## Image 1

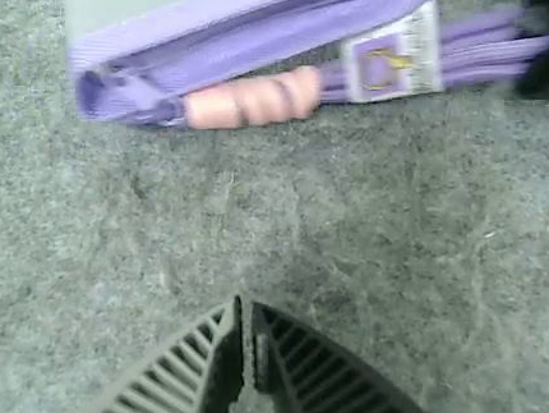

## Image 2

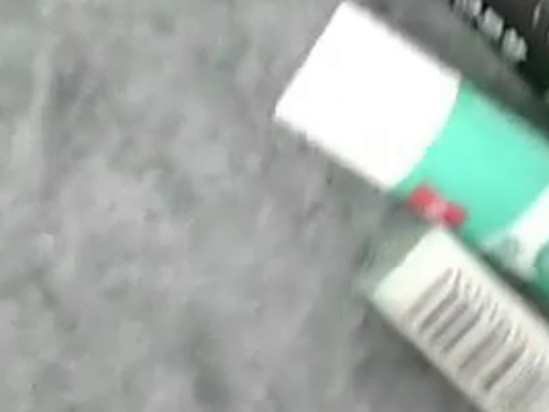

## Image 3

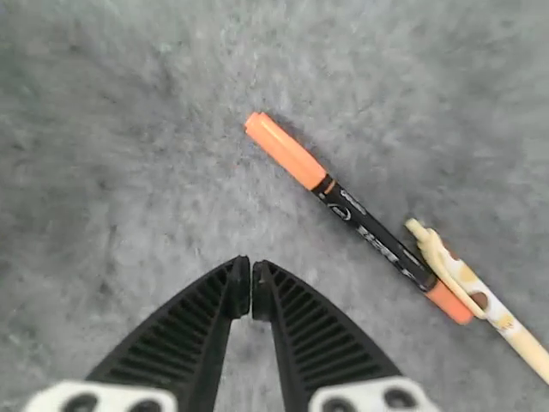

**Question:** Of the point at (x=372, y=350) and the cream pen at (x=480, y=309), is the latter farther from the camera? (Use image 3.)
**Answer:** Yes

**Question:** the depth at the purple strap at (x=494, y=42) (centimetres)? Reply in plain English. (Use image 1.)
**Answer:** Somewhere near 17.5 centimetres.

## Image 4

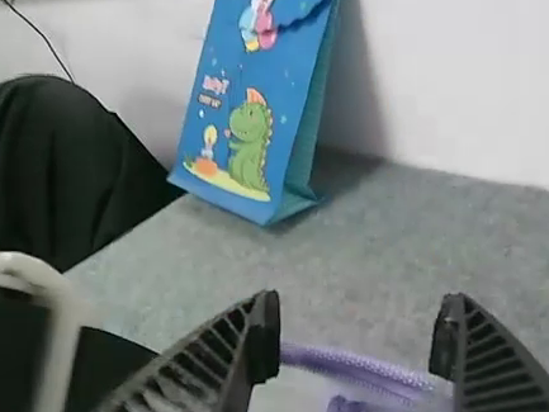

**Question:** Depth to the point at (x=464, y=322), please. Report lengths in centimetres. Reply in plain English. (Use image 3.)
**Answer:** About 19.2 centimetres from the camera.

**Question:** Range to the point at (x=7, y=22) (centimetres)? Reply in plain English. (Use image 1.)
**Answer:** It's about 21.1 centimetres away.

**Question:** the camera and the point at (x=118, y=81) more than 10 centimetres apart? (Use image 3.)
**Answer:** Yes

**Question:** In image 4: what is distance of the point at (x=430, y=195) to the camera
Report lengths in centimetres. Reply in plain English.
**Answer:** 54.7 centimetres or so.

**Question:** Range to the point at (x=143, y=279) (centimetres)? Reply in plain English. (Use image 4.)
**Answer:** Depth: 58.6 centimetres.

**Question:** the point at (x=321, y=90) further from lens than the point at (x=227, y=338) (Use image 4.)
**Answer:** Yes

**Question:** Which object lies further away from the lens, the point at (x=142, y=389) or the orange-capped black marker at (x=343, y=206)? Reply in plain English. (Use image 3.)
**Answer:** That would be the orange-capped black marker at (x=343, y=206).

